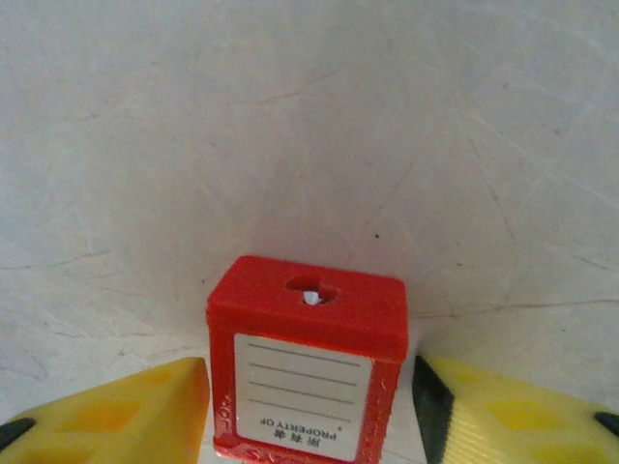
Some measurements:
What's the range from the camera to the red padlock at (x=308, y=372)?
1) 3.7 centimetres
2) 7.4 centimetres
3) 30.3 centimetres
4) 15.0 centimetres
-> 2
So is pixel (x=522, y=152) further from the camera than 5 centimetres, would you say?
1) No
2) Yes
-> 2
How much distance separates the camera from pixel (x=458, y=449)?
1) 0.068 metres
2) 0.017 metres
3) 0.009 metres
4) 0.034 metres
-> 1
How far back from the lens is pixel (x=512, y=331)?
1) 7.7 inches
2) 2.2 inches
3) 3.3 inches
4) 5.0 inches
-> 3
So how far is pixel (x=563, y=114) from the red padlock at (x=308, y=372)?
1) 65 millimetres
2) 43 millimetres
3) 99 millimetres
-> 1
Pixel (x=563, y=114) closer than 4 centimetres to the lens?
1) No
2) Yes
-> 1
